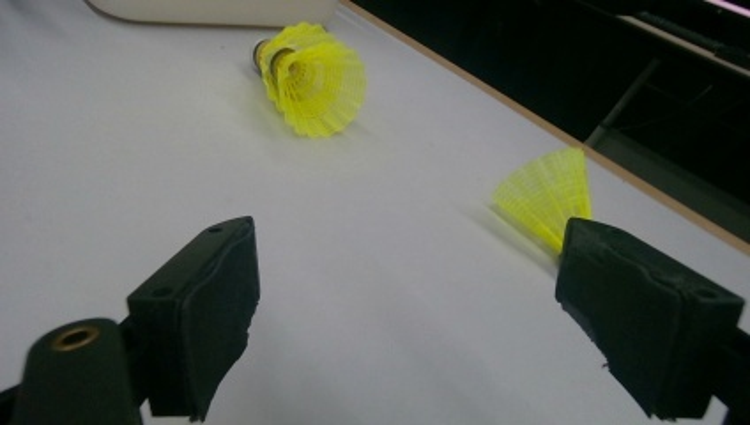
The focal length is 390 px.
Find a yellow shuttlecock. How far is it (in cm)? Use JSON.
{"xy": [310, 68], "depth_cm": 27.8}
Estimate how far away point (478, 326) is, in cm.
19.2
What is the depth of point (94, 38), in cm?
27.9
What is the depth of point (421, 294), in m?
0.196
